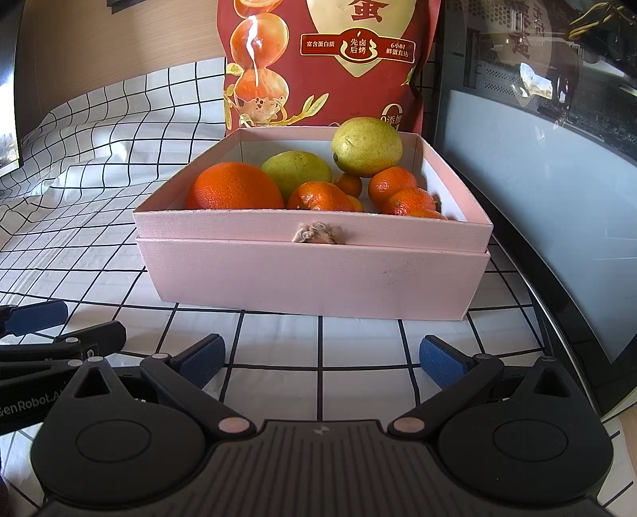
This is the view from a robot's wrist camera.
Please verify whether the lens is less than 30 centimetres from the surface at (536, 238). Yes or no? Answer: Yes.
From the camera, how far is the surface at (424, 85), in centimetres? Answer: 29 centimetres.
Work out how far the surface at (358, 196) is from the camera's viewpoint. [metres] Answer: 0.27 metres.
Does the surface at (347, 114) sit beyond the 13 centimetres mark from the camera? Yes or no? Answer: Yes.
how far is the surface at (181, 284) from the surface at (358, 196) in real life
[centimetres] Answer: 18 centimetres.
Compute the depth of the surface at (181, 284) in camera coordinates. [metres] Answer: 0.17 metres.
